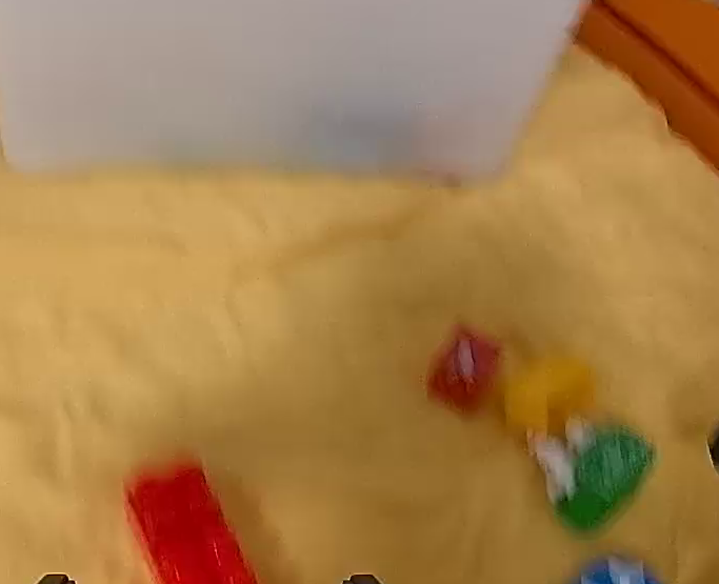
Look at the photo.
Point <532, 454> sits 27.3 centimetres from the camera.
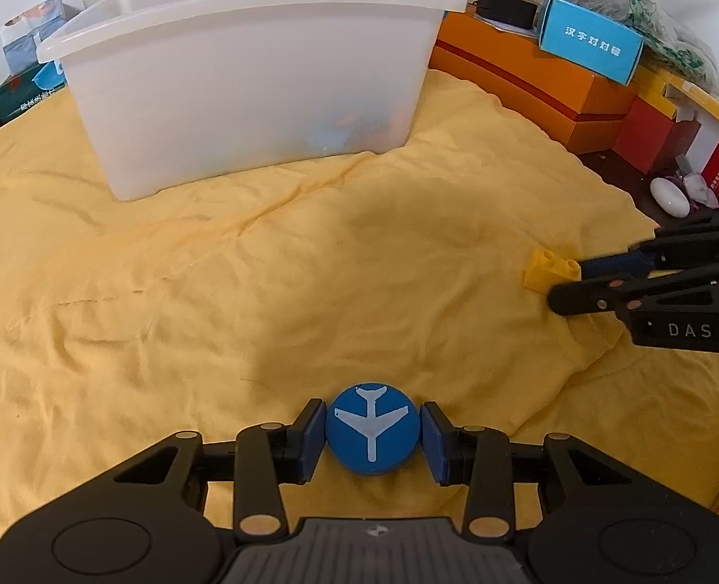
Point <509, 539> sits 5.2 centimetres from the camera.
